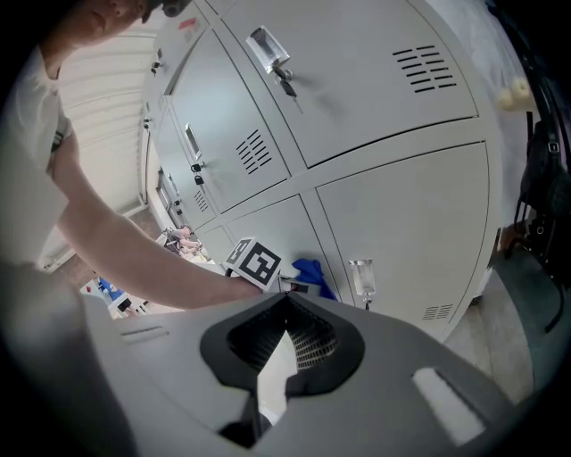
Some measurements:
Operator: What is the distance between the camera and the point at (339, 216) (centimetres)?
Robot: 20.6 centimetres
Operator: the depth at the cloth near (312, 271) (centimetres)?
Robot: 26.8 centimetres
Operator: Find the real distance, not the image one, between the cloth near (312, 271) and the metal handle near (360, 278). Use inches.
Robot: 3.9 inches
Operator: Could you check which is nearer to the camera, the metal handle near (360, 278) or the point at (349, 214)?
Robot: the point at (349, 214)
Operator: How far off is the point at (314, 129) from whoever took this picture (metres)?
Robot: 0.161 metres
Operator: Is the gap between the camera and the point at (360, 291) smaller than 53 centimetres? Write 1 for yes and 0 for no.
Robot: 1
